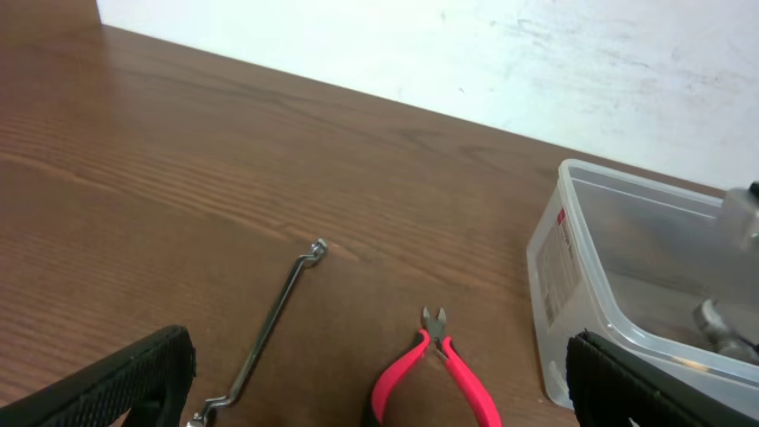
Question: Left or right of the claw is the thin metal wrench located at x=306, y=260?
Options: right | left
Answer: left

Question: How far ahead of the fingertips is the thin metal wrench located at x=306, y=260, measured along the gripper's pointing direction?
Options: 0.195 m | 0.879 m | 0.092 m | 0.414 m
Answer: 0.195 m

